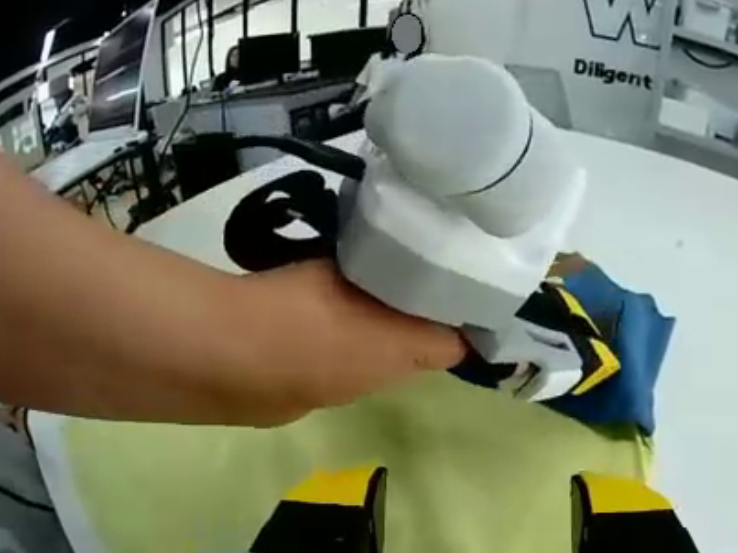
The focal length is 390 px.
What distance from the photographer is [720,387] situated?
186mm

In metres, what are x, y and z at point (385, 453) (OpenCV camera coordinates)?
(0.006, 0.099, 0.202)

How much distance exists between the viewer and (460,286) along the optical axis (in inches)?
4.31

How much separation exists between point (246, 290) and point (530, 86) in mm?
2045

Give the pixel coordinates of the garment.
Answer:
(619, 343)

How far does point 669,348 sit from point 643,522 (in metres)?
0.241

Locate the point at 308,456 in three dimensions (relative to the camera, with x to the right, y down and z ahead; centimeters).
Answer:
(-4.0, 10.2, 20.6)

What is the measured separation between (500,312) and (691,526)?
6.77 inches

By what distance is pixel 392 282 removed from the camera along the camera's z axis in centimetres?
11.1

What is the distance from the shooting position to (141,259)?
0.100 m

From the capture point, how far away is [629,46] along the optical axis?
170.5 centimetres

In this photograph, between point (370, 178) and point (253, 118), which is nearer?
point (370, 178)

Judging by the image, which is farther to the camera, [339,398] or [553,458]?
[553,458]

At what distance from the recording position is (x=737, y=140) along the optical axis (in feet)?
4.300

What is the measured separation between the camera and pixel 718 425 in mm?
162

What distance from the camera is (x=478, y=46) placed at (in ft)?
7.237

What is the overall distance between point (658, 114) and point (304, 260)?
2038mm

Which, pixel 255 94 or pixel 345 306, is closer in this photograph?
pixel 345 306
